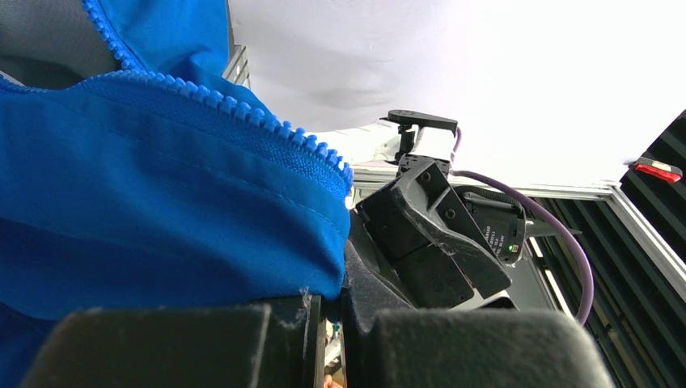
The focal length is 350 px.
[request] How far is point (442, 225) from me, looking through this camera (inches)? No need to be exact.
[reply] 9 inches
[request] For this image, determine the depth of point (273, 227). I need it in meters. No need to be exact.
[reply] 0.08 meters
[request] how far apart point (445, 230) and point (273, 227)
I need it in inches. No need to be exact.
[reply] 6 inches
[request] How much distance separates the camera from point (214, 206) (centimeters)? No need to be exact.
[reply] 8 centimeters
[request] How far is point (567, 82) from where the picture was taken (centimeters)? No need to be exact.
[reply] 73 centimeters
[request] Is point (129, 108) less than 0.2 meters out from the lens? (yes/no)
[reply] yes
